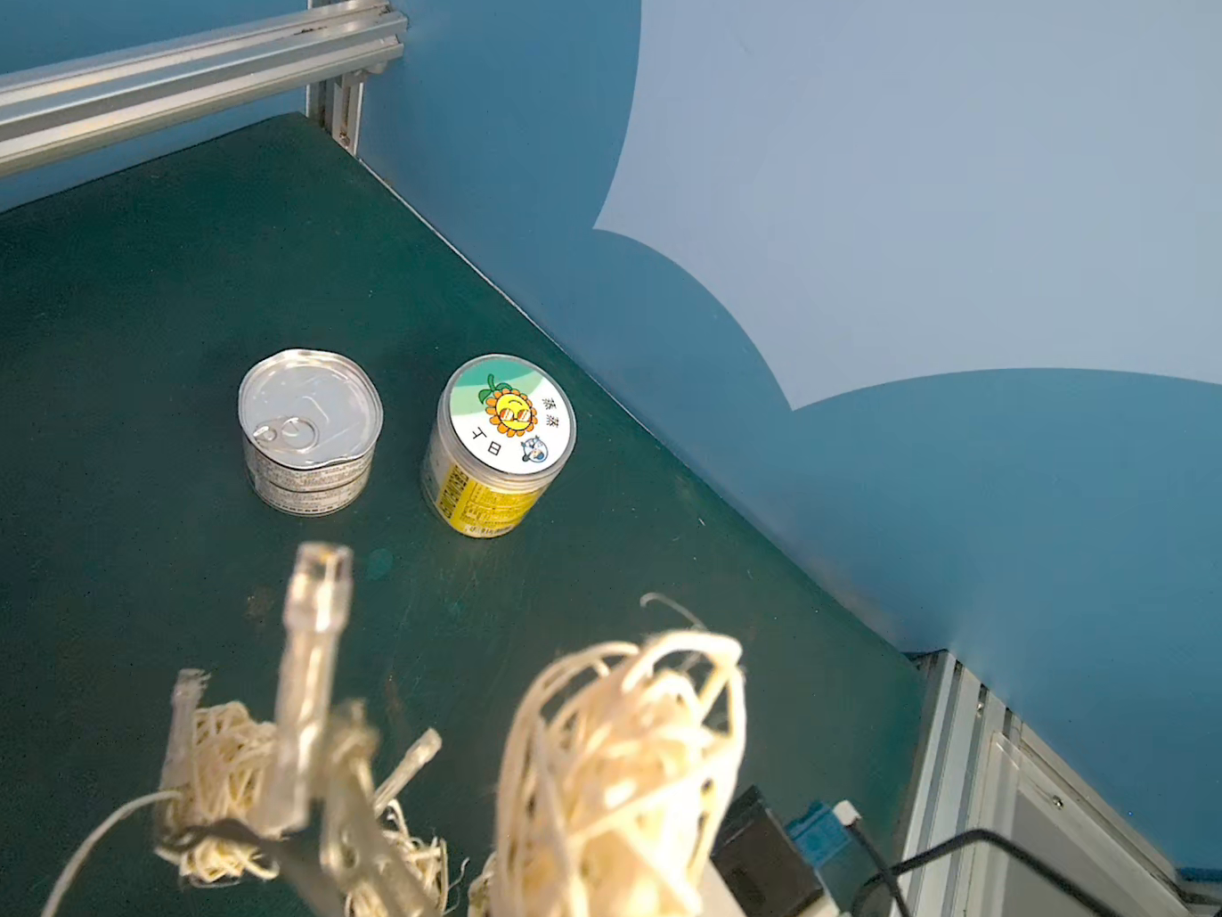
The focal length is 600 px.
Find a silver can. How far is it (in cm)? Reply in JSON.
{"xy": [308, 395], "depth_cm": 33.1}
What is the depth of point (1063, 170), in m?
0.304
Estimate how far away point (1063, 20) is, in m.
0.273
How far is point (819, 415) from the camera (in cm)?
46.8
